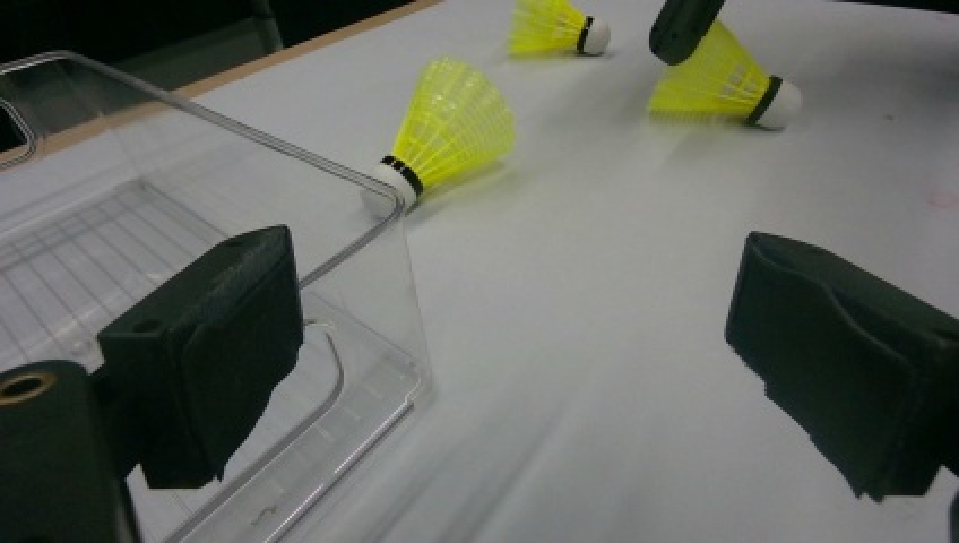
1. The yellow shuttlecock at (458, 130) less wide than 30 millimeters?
nope
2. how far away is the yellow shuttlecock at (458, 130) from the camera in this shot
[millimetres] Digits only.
253
